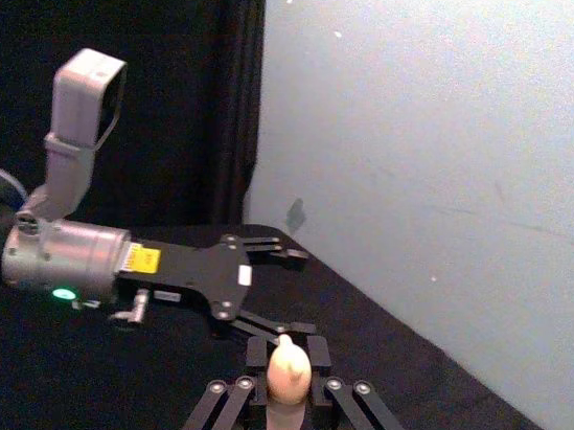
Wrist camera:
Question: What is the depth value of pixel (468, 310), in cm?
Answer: 47.5 centimetres

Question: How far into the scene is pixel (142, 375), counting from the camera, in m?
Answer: 0.389 metres

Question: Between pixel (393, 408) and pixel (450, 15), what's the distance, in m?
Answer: 0.437 metres

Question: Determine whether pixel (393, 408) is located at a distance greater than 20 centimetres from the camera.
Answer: yep

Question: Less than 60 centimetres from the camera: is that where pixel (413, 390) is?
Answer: yep

